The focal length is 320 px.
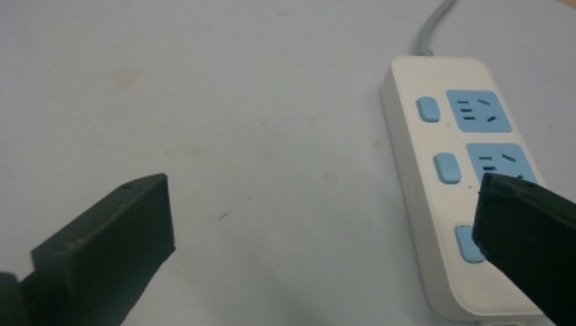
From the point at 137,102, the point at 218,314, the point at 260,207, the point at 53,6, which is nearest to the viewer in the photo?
the point at 218,314

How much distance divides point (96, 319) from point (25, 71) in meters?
0.251

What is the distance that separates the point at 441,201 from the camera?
0.543ft

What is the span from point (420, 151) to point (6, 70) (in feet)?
0.962

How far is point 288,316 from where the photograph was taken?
6.31 inches

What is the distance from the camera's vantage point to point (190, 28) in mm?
271

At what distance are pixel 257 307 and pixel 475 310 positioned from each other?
102 mm

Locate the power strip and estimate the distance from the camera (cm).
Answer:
(455, 171), 17.2 cm

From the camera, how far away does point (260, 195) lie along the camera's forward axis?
0.194 meters

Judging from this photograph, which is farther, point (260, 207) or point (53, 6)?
point (53, 6)

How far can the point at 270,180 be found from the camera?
7.89 inches

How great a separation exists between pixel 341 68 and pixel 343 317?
181mm

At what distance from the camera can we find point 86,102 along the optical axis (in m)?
0.225

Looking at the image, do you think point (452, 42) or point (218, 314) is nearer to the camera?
point (218, 314)

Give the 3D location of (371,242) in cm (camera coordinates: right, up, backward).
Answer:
(4.8, -4.6, -18.2)

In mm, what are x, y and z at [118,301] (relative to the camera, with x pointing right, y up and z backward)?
(-37, -31, -71)

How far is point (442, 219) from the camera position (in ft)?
0.526

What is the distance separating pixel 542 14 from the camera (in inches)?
12.10
